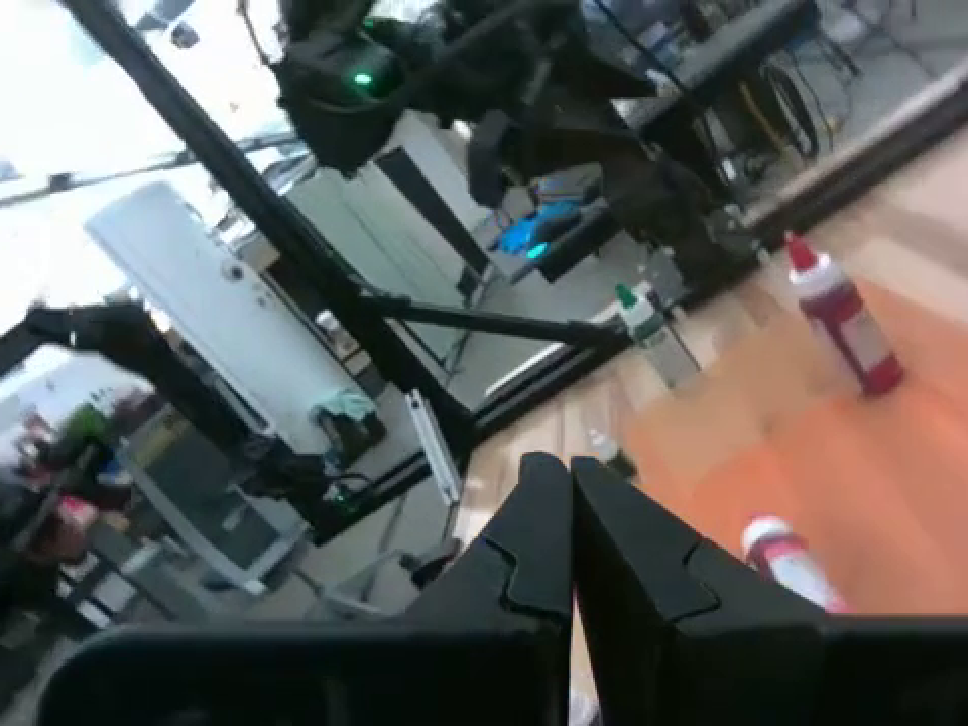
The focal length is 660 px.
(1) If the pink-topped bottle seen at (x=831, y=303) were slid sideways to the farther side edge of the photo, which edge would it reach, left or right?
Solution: Left.
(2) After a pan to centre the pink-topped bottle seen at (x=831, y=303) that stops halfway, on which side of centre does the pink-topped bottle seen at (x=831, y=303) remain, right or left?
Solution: Right.
